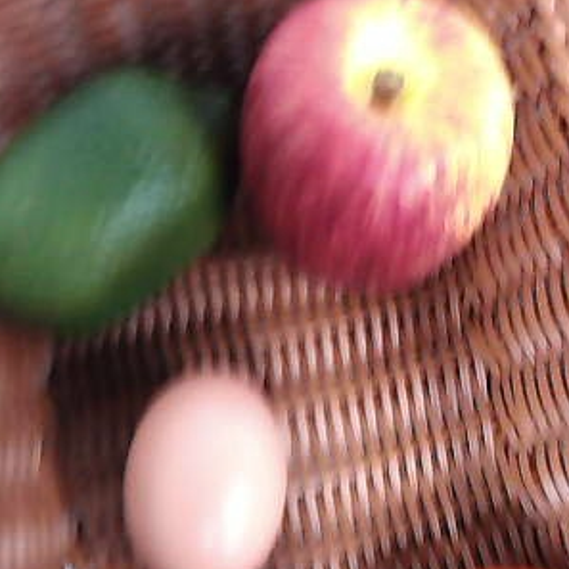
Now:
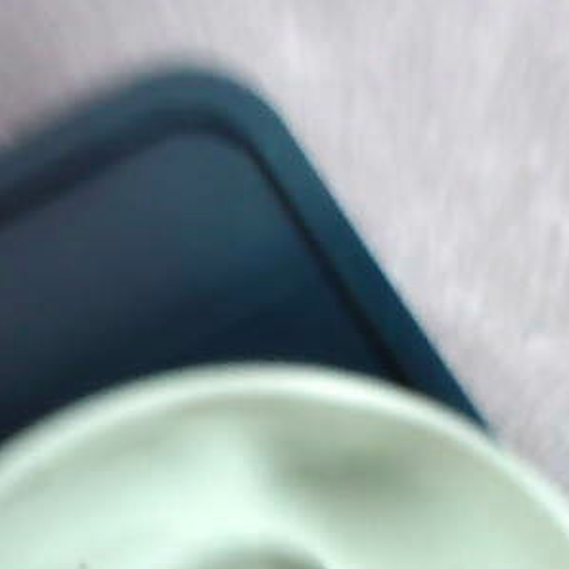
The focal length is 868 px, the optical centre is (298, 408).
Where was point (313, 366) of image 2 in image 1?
out of view
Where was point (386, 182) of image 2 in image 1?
out of view
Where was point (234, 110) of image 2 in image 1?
out of view
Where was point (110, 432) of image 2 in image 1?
out of view
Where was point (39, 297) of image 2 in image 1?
out of view
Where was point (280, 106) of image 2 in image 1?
out of view
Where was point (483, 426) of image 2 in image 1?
out of view
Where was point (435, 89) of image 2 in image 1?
out of view
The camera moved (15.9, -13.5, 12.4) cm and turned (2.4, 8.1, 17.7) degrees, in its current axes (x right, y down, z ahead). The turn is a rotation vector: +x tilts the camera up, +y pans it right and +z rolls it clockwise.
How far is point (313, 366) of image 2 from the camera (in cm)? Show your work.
Match in image 1: out of view, so can't triangulate
Depth ≈ 20.7 cm
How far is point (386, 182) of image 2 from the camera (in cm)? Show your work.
Match in image 1: out of view, so can't triangulate
Depth ≈ 22.2 cm
